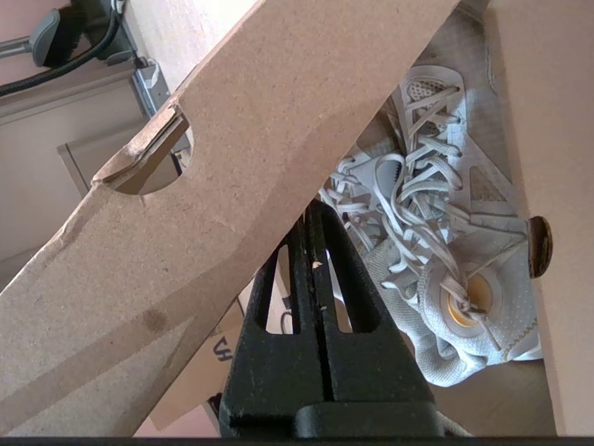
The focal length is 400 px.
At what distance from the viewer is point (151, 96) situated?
2.883ft

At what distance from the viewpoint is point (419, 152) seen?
254 mm

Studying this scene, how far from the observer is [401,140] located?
0.260 metres

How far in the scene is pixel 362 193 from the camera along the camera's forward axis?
11.23 inches

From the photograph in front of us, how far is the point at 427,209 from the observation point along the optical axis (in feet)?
0.866

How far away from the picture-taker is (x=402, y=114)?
0.825 ft

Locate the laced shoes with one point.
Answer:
(448, 247)
